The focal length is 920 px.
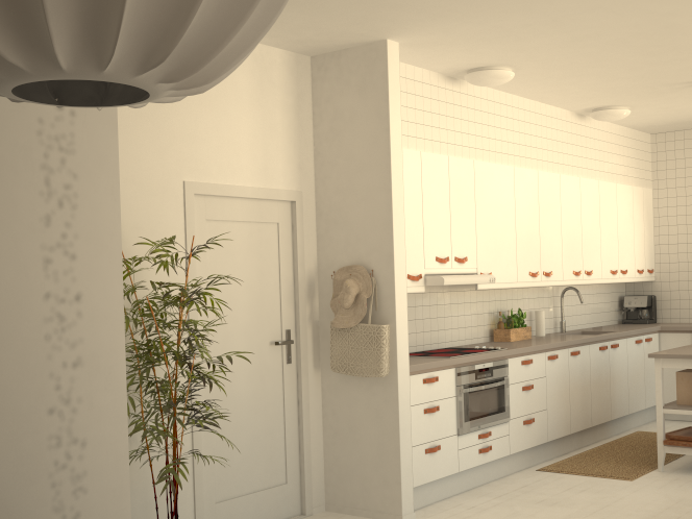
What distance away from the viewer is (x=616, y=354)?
813cm

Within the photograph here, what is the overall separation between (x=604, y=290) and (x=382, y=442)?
4.54 metres

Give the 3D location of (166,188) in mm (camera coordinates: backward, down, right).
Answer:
(-4988, -380, -959)

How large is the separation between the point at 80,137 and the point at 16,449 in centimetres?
84

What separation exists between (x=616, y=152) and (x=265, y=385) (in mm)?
4877

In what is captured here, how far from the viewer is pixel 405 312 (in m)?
5.59

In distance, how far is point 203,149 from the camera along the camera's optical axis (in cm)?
521

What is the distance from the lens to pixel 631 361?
27.5 ft

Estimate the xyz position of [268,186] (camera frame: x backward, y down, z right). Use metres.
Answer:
(-5.60, -0.44, -0.47)

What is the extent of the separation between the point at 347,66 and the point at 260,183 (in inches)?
36.7

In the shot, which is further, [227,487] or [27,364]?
[227,487]

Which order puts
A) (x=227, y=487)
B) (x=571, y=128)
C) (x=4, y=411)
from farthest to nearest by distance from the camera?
1. (x=571, y=128)
2. (x=227, y=487)
3. (x=4, y=411)

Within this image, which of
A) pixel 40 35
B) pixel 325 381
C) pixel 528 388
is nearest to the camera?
pixel 40 35

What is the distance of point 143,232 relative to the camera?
4.86 metres

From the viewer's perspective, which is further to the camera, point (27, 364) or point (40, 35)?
point (27, 364)

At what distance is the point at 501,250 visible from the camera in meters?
7.07

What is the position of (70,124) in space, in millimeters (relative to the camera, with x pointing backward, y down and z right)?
(-2505, -359, -735)

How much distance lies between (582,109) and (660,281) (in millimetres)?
2416

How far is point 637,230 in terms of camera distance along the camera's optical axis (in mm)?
9190

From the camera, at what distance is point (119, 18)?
0.91 m

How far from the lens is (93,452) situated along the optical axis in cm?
251

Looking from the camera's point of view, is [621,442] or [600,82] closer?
[600,82]

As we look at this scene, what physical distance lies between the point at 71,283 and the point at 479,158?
480 cm
